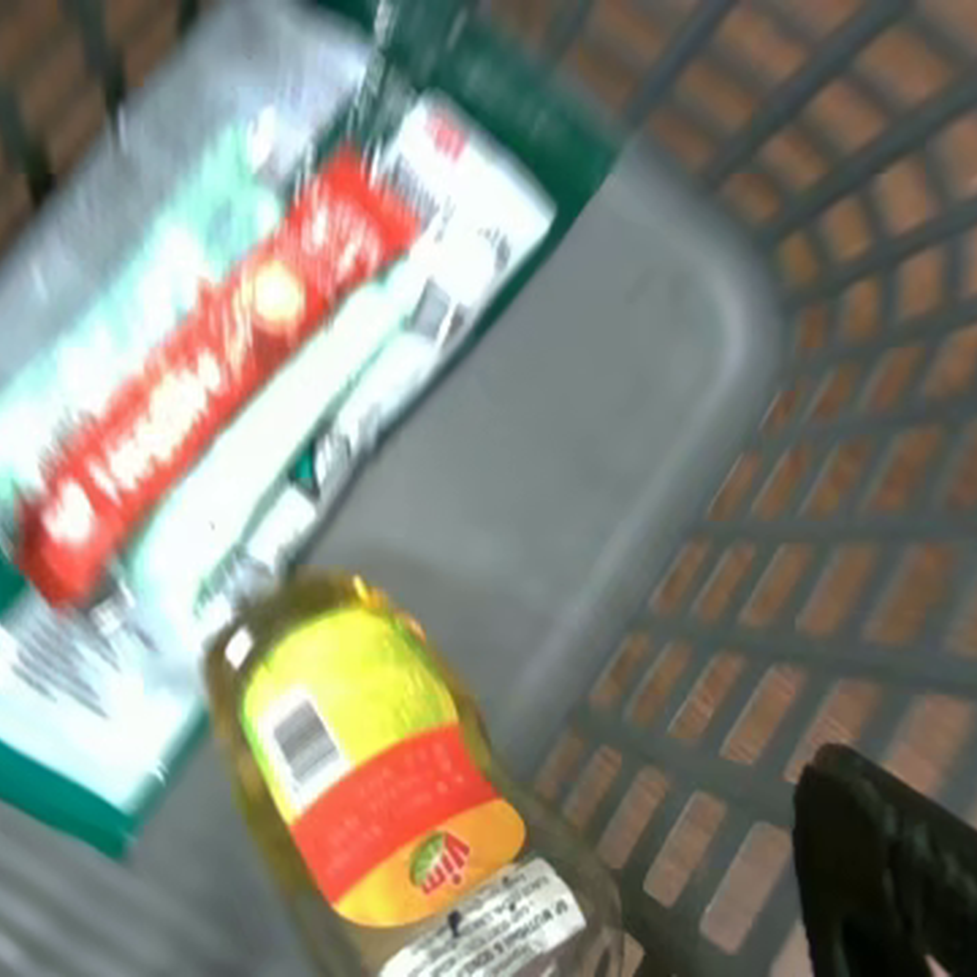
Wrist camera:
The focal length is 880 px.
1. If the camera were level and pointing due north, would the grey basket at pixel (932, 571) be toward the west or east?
east
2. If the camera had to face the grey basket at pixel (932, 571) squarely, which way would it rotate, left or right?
right
